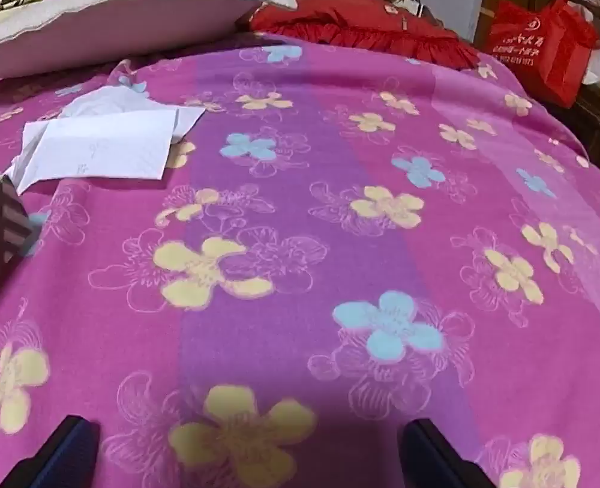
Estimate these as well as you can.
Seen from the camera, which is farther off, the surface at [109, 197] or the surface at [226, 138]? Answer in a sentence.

Between the surface at [109, 197] and the surface at [226, 138], the greater distance from the camera belongs to the surface at [226, 138].

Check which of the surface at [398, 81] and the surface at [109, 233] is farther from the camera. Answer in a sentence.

Of the surface at [398, 81] and the surface at [109, 233], the one farther from the camera is the surface at [398, 81].

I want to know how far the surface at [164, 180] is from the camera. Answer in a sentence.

The z-distance from the camera to the surface at [164, 180] is 0.200 m.

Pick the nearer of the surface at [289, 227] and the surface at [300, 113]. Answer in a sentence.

Of the two, the surface at [289, 227] and the surface at [300, 113], the one nearest the camera is the surface at [289, 227].

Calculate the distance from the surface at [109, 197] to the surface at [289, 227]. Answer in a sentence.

Measured in 3D, the distance from the surface at [109, 197] to the surface at [289, 227] is 0.101 m.

